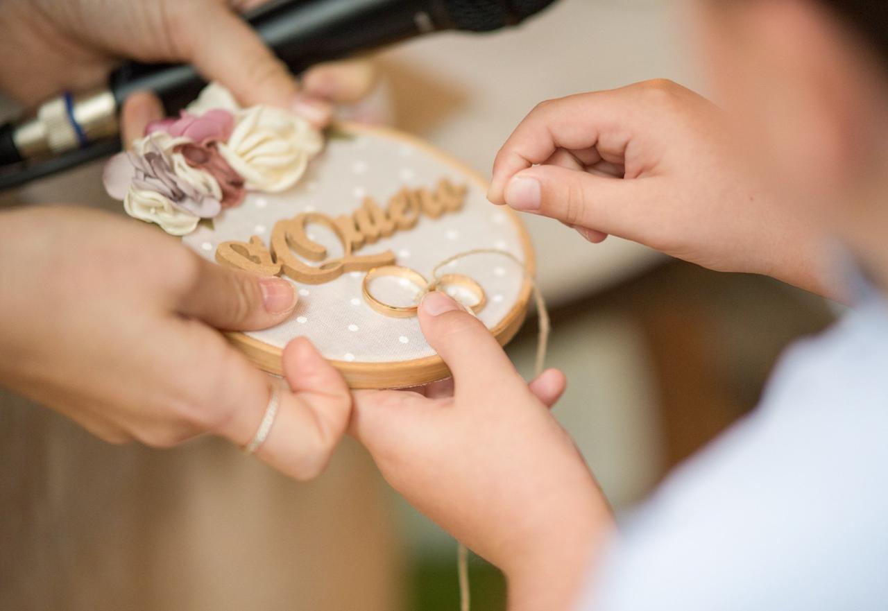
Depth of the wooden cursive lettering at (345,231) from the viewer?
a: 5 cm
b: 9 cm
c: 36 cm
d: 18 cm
c: 36 cm
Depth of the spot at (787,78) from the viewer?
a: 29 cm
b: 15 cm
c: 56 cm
a: 29 cm
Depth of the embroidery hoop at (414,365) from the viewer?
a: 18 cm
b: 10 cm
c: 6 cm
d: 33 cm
d: 33 cm
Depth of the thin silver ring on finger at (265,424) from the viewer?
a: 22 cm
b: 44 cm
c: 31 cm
c: 31 cm
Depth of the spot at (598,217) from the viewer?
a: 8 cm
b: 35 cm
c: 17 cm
b: 35 cm
